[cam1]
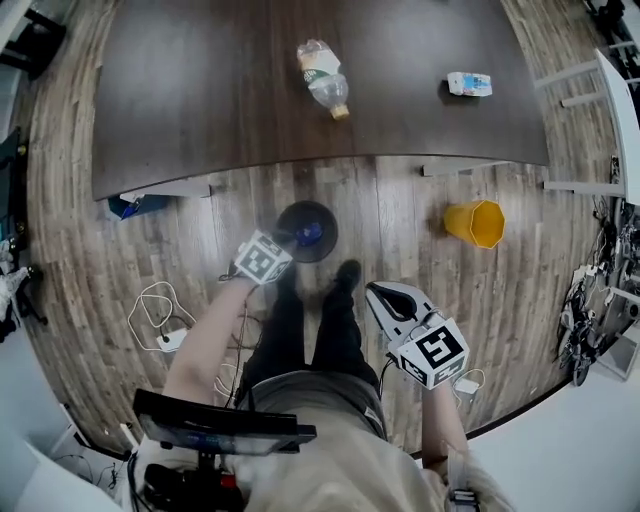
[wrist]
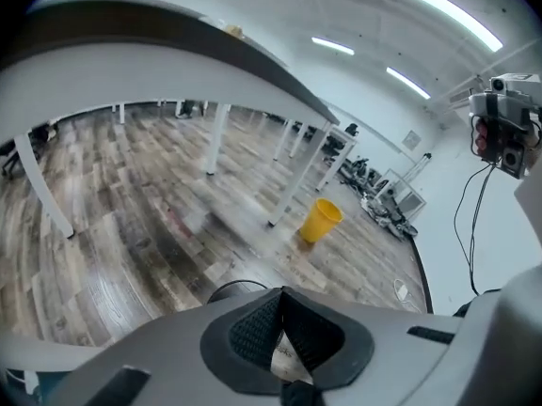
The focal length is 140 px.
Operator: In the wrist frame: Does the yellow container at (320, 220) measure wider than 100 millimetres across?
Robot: Yep
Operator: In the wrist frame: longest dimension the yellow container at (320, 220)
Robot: Roughly 362 millimetres.
